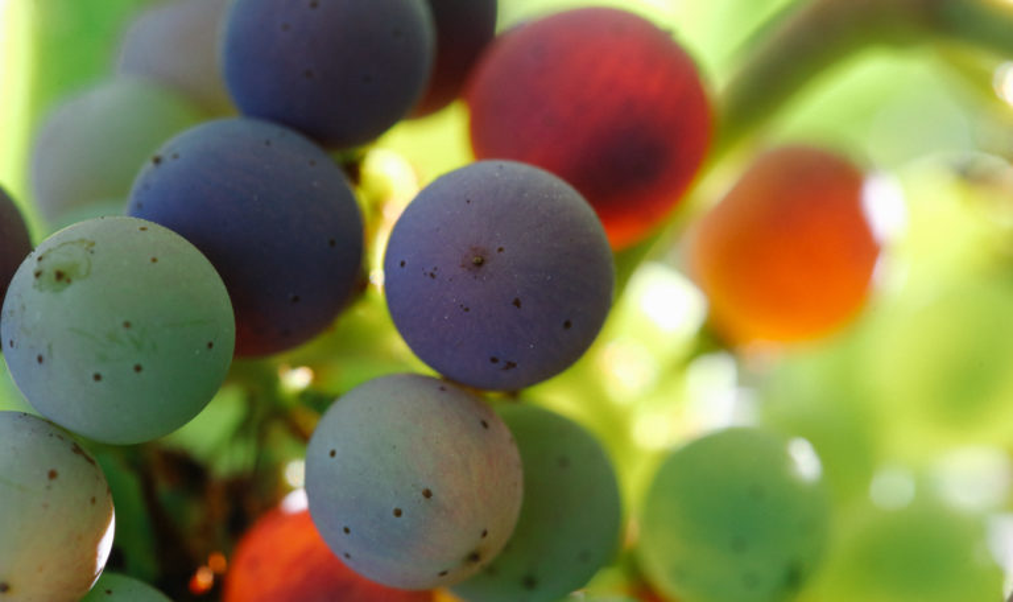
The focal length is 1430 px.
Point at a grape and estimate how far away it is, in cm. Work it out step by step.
Location: (595, 111)
Edge pixels: (490, 50), (695, 169)
Span in the image = sqrt((695 - 490)**2 + (169 - 50)**2) = 237 px
Physical span ~ 1.5 cm
Depth = focal length * physical span / span in the image = 1430 * 1.5 / 237 = 9.1 cm
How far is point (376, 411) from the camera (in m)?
0.076
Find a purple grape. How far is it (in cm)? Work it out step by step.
Location: (260, 223)
Edge pixels: (186, 131), (334, 316)
Span in the image = sqrt((334 - 186)**2 + (316 - 131)**2) = 237 px
Physical span ~ 1.3 cm
Depth = focal length * physical span / span in the image = 1430 * 1.3 / 237 = 7.8 cm
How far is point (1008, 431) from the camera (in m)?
0.119
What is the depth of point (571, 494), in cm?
8.3
